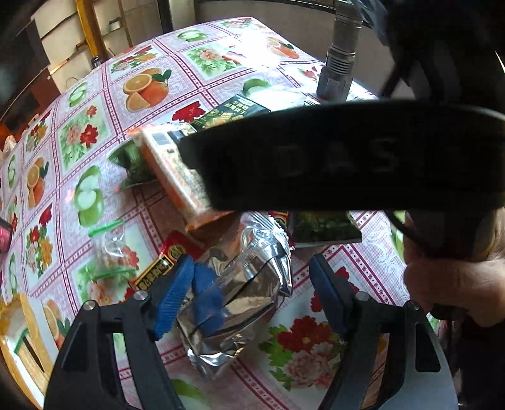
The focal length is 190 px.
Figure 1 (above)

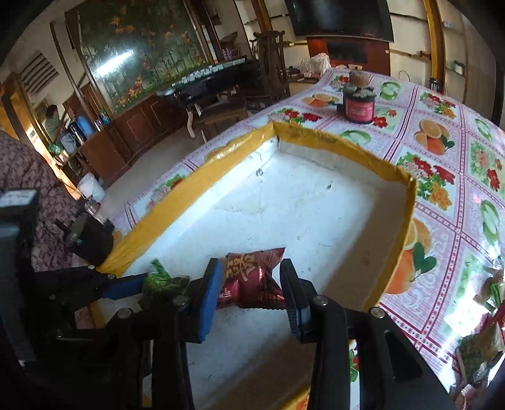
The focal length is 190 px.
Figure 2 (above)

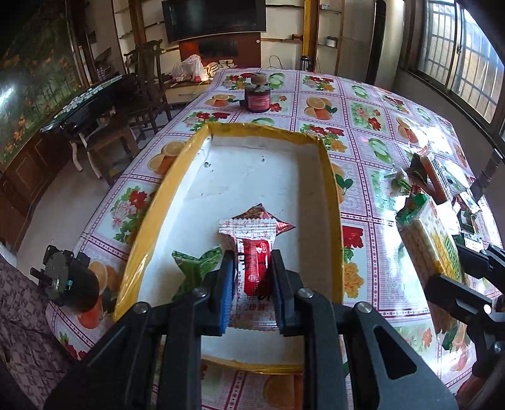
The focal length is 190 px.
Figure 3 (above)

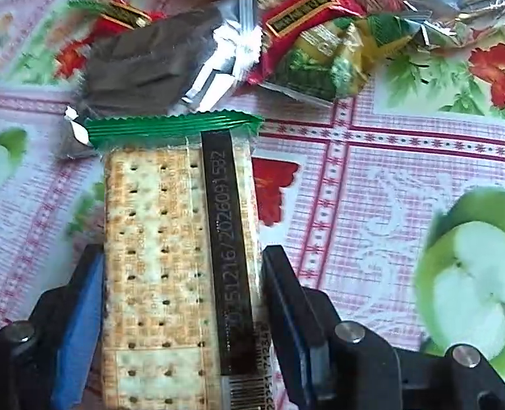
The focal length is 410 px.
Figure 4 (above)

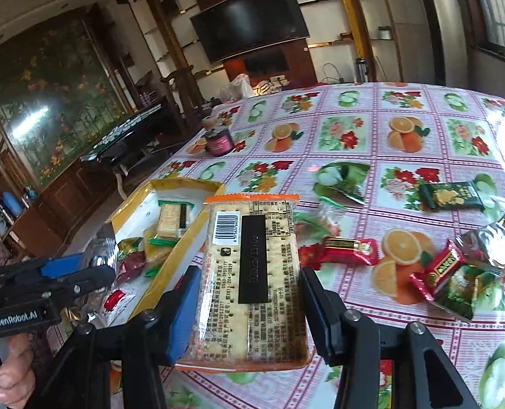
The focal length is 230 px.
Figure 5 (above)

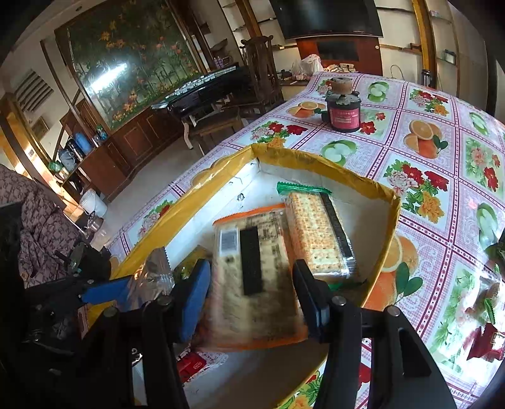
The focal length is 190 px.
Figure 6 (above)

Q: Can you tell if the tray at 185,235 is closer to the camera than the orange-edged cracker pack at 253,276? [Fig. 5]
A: no
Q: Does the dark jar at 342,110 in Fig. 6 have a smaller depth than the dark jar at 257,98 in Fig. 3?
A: yes
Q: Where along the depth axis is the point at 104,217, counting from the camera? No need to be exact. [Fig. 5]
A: roughly 2275 millimetres
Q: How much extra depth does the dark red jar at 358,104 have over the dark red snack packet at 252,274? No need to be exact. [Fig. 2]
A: roughly 119 millimetres
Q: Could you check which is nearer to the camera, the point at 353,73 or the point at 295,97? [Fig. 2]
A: the point at 353,73
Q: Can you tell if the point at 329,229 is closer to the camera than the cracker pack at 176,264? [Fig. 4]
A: no
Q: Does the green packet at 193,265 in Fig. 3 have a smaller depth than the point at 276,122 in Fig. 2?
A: yes
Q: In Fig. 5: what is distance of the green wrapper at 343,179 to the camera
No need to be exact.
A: roughly 279 millimetres
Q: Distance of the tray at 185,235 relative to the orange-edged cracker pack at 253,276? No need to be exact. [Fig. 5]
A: roughly 182 millimetres
